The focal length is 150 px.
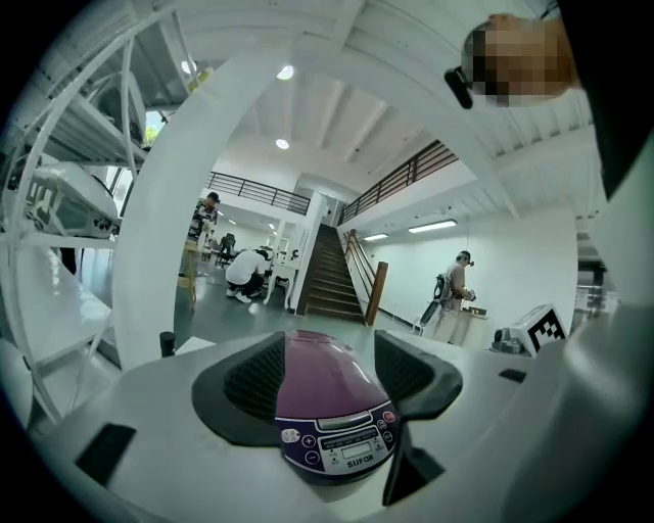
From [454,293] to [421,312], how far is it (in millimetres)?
1412

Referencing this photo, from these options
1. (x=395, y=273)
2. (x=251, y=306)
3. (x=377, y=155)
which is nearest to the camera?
(x=251, y=306)

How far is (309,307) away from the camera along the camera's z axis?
2.66 metres

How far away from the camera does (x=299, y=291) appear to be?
97.55 inches

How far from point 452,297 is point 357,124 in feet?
21.17

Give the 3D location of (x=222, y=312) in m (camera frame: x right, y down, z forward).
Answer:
(-1.413, 0.688, 1.710)

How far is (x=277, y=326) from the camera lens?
186.0 centimetres

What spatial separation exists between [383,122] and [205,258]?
25.738ft

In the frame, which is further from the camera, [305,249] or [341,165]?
[341,165]

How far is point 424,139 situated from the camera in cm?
413.4

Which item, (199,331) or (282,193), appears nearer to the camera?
(199,331)

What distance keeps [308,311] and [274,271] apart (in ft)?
3.03

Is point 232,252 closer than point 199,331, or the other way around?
point 199,331

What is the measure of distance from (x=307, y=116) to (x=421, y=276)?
6938 mm

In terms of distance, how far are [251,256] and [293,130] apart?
21.415ft

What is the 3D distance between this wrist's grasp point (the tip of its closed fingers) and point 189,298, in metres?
2.46

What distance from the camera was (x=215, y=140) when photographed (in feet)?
1.76

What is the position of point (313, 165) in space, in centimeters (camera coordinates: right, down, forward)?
(-83.1, -446.2, 664.6)

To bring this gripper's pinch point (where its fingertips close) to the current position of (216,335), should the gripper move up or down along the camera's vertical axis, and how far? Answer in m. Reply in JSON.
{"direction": "down", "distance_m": 0.695}

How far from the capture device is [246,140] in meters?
5.53

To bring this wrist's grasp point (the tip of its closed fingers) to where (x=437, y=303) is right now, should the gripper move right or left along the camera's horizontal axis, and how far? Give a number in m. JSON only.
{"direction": "right", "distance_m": 1.604}

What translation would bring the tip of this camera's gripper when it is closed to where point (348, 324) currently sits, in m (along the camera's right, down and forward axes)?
(0.321, 1.117, 2.529)

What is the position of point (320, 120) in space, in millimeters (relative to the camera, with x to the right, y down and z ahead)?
(-409, -5536, 4851)

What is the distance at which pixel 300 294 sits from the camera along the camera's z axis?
2469 mm

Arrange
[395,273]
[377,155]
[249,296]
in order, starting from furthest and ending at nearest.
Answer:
[377,155] → [395,273] → [249,296]

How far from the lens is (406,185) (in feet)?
9.61

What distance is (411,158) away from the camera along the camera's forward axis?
287.2cm
